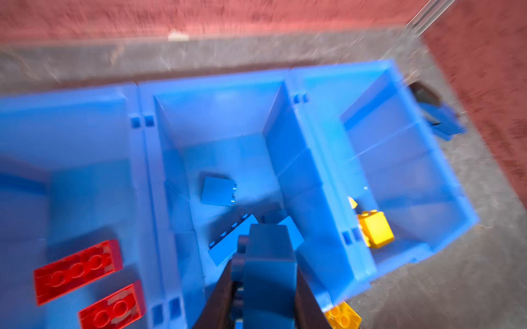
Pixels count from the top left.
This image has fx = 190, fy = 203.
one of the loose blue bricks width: 0.042 metres
